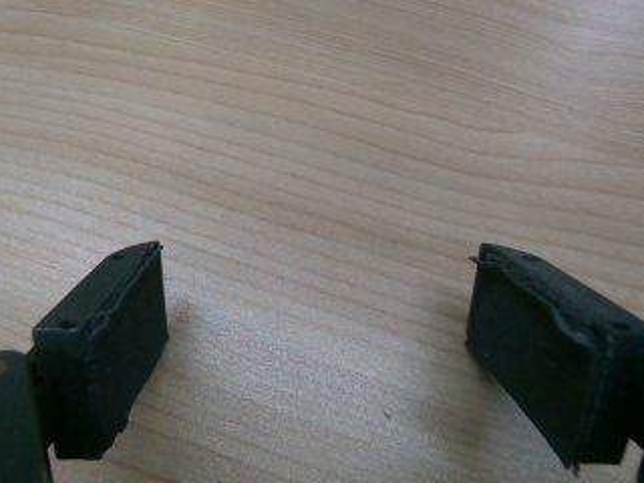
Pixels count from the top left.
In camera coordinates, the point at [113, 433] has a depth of 6.6 cm.
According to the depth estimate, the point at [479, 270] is 8.9 cm from the camera.
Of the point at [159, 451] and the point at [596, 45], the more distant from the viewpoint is the point at [596, 45].
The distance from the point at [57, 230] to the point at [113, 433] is 7.2 cm.
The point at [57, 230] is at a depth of 11.5 cm.
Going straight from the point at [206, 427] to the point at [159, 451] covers 1.1 cm.
